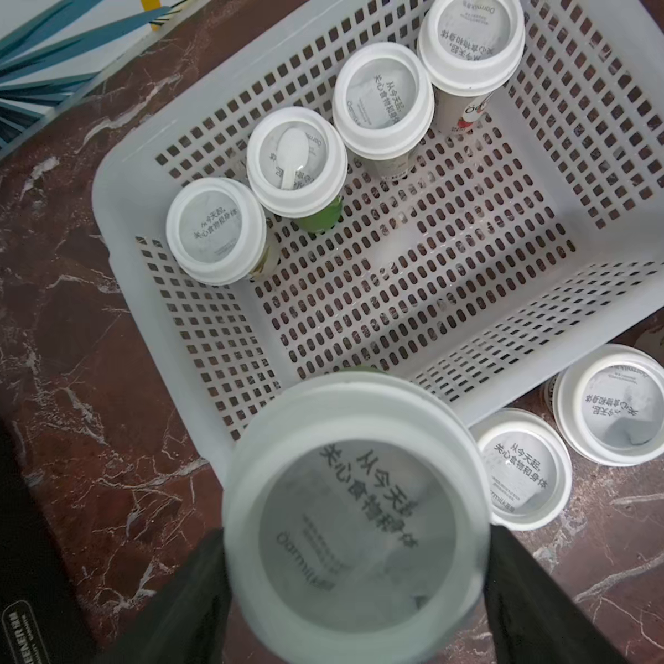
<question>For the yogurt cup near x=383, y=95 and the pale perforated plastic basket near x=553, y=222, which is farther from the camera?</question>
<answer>The pale perforated plastic basket, it's more distant.</answer>
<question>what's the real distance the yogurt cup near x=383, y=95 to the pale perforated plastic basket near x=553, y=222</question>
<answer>I get 0.169 m.</answer>
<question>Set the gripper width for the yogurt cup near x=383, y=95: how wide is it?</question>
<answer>I'd put it at 0.069 m.</answer>
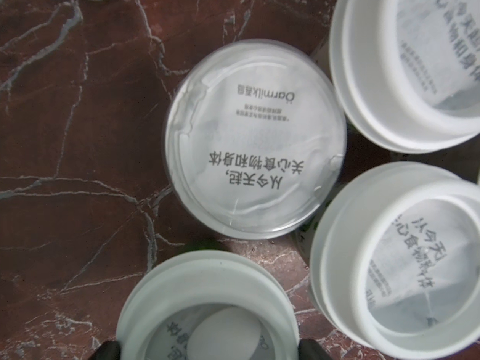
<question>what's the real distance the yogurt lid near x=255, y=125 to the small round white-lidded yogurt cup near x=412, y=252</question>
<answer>I get 0.078 m.</answer>
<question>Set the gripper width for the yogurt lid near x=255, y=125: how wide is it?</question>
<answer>I'd put it at 0.070 m.</answer>
